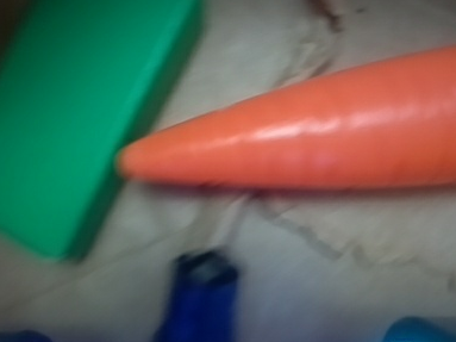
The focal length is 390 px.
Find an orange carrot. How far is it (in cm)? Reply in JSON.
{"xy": [379, 113], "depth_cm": 6.5}
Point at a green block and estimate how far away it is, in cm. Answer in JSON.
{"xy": [75, 91], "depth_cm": 7.5}
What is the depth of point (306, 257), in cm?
9.0
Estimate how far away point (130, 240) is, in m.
0.090
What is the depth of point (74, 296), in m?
0.091
